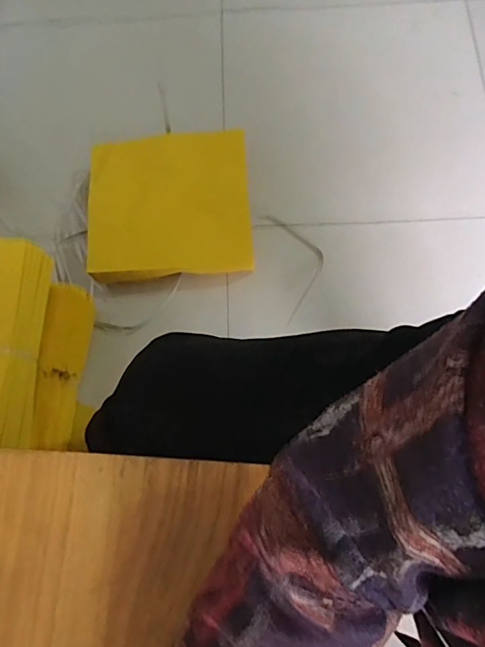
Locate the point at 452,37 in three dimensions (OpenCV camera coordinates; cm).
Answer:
(48.7, -66.3, 107.4)

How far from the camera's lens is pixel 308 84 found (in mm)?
1128

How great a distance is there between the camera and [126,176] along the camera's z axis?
0.899 meters

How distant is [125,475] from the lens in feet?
1.262

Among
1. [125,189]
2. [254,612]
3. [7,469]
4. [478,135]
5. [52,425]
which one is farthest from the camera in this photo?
[478,135]

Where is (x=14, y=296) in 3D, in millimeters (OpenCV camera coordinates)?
(-325, -38, 660)

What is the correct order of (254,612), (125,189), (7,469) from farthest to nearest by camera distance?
1. (125,189)
2. (7,469)
3. (254,612)

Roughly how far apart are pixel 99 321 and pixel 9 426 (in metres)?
0.337

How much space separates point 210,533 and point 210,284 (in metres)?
0.595

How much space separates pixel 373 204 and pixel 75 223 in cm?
67.6

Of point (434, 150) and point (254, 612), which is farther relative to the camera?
point (434, 150)

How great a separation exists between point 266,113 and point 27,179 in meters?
0.572

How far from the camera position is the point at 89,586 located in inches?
14.24

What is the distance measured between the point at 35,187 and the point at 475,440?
3.441 ft

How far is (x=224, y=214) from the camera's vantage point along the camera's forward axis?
0.907 meters

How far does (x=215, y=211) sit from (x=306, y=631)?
77.0cm

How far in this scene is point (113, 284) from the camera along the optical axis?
93.6cm

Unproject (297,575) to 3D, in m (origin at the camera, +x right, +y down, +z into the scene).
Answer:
(0.027, 0.125, 0.230)

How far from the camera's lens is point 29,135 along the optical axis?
103.5 centimetres

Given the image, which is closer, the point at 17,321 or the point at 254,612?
the point at 254,612

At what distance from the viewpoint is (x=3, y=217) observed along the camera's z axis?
0.990m

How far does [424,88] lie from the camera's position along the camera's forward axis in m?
1.091

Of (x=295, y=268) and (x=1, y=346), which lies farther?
(x=295, y=268)
